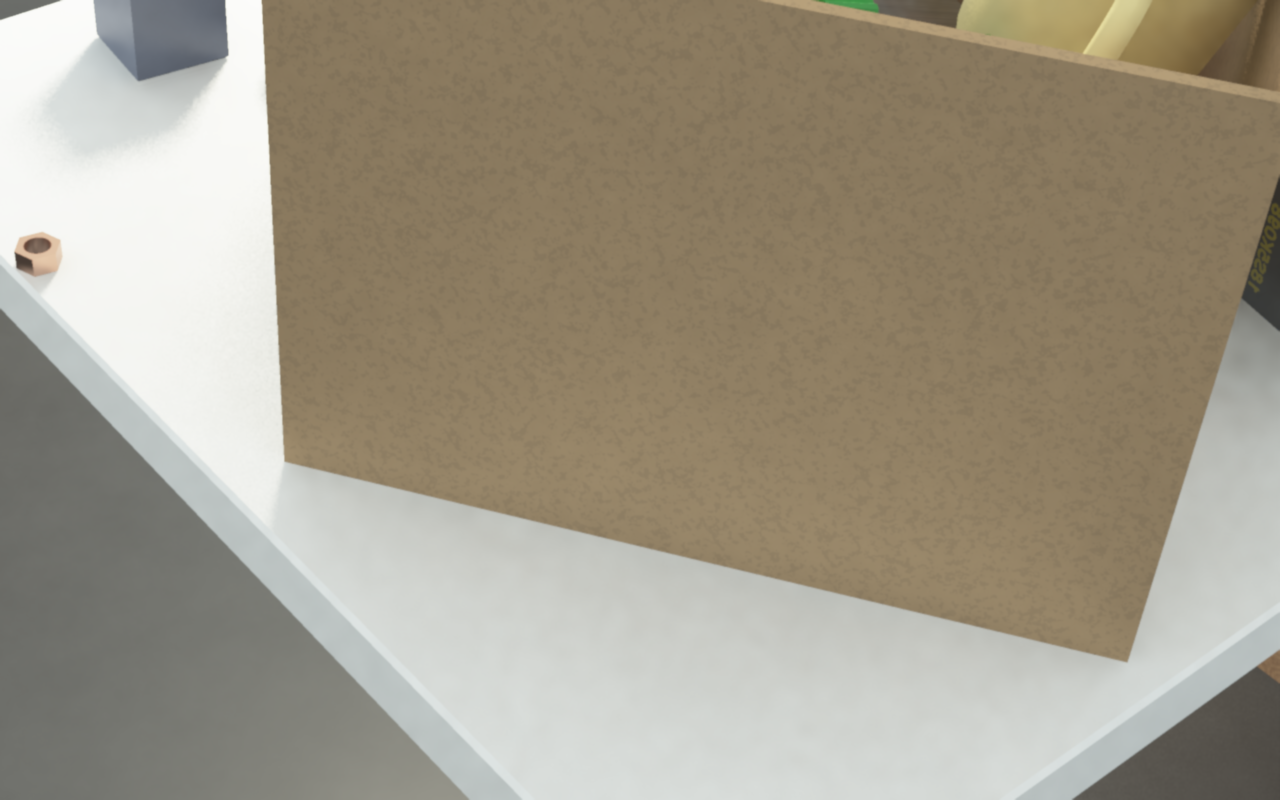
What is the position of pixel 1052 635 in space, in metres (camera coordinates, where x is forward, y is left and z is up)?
(0.738, -0.138, -0.079)

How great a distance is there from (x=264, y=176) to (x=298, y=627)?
0.696 meters

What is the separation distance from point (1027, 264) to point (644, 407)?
5.55 inches

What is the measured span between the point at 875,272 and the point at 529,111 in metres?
0.115

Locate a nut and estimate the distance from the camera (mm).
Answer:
[38, 254], 850 mm

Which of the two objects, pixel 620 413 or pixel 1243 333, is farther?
pixel 1243 333

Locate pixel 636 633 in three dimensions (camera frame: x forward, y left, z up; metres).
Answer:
(0.732, 0.001, -0.077)

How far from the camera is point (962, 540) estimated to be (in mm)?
723

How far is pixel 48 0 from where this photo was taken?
2.163 meters

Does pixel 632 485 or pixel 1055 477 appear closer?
pixel 1055 477

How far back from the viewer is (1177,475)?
0.683 meters

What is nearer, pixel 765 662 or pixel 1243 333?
pixel 765 662

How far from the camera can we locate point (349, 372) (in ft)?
2.454

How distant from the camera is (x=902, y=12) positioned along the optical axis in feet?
2.781

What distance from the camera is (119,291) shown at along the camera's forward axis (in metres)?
0.850

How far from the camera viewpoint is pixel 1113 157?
619 mm

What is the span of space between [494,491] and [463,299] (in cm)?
8.2

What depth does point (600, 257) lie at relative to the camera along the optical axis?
68.9 cm
